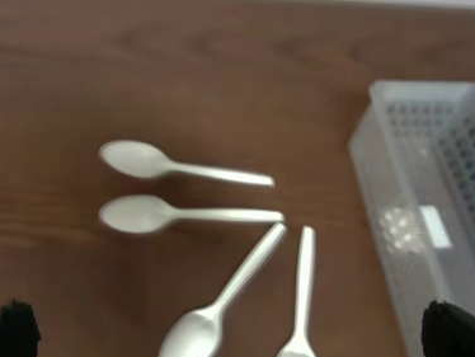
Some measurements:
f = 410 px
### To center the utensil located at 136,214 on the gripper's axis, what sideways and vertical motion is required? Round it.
Left by 8 cm, down by 12 cm

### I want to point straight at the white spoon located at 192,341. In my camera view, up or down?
Down

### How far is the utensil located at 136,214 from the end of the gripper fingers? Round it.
30 cm

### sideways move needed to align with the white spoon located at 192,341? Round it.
Left by 3 cm

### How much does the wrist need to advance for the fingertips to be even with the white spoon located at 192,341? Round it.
17 cm

